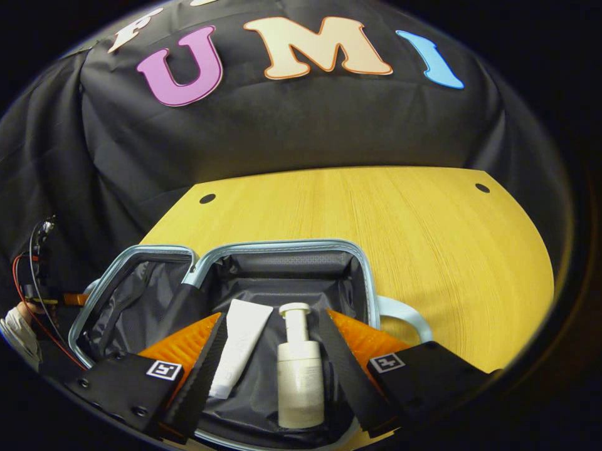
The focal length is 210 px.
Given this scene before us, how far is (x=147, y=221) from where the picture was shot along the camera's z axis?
0.606 meters

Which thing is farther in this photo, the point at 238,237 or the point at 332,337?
the point at 238,237

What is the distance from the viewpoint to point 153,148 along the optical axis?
0.509 metres

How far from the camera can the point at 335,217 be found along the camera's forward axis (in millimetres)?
423

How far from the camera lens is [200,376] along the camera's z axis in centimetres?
5.7

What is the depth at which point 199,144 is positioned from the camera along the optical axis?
530 mm

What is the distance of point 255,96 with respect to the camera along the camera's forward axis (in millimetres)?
437

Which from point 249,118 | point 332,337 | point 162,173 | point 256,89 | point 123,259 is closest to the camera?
point 332,337

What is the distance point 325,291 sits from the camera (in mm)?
261

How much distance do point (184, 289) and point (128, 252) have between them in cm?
19.4

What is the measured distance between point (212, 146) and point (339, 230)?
0.480 meters

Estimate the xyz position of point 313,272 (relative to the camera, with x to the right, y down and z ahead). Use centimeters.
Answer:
(1.8, 7.2, 26.7)

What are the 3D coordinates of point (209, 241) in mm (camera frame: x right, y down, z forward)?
(-193, 39, 394)

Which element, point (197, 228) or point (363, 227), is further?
point (197, 228)

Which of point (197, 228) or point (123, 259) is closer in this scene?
point (123, 259)

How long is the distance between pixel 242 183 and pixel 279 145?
0.589ft

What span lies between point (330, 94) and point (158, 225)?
662 mm

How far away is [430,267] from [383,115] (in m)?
0.486

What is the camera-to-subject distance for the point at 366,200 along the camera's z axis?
18.17 inches

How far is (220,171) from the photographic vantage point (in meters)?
0.612

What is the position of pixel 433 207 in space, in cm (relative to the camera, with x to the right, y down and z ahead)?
(32.7, -5.0, 41.0)

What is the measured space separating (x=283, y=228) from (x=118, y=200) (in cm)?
59.9

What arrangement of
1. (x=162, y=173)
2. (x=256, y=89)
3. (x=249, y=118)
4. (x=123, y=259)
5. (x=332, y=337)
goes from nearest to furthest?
(x=332, y=337) < (x=123, y=259) < (x=256, y=89) < (x=249, y=118) < (x=162, y=173)
